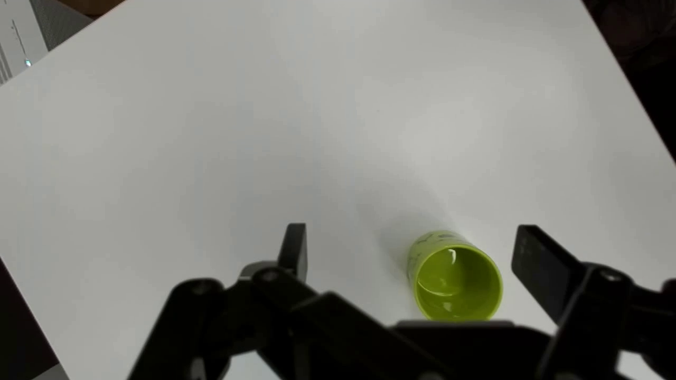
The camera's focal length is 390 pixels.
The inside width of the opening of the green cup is 8.0 cm.
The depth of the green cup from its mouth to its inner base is 7.8 cm.
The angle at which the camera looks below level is 83 degrees.
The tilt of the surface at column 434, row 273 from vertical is 87 degrees.
